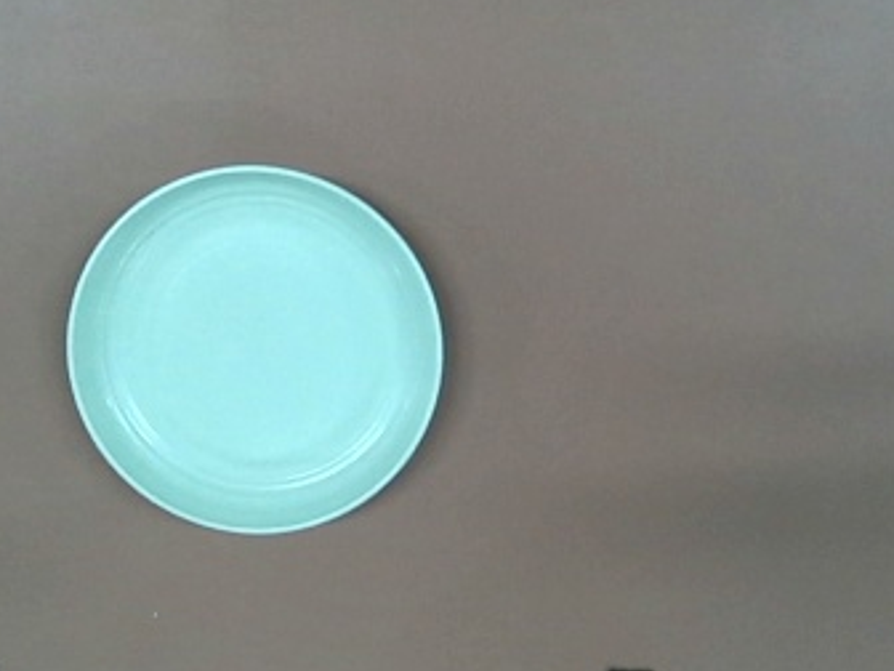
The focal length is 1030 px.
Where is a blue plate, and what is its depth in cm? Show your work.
Pixel: (256, 328)
Endpoints: (67, 348), (443, 348)
Size in the image = 443 − 67 = 376 px
Actual size ≈ 19.9 cm
Distance from the camera = focal length × actual size / size in the image = 1030 × 19.9 / 376 = 54.5 cm
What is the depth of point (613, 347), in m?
0.565
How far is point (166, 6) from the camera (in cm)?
54.1
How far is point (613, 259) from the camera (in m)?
0.557
